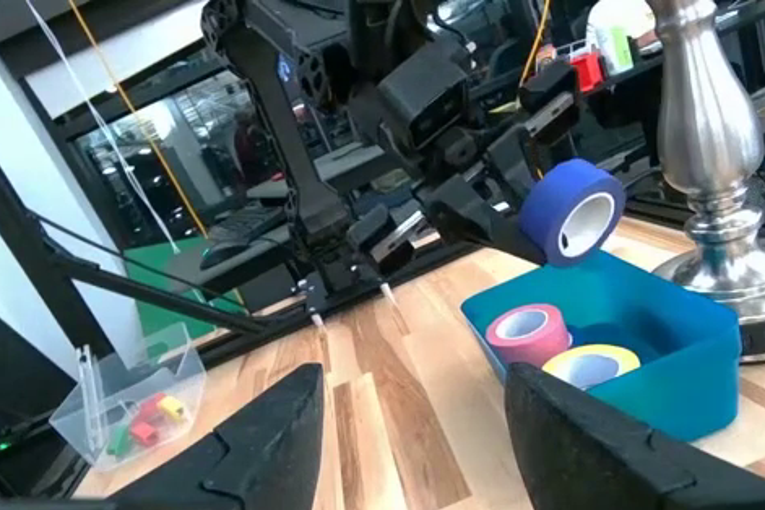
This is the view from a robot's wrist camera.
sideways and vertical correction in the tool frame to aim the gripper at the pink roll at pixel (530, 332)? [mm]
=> right 95 mm, then down 93 mm
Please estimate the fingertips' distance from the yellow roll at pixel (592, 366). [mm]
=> 260 mm
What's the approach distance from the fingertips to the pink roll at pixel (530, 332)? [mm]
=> 231 mm
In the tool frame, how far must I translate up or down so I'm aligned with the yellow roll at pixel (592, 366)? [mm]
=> down 103 mm
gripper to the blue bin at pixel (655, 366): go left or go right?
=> right
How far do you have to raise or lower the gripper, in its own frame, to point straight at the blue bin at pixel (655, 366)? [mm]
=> down 77 mm
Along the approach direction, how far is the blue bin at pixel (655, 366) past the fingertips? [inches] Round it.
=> 6 in
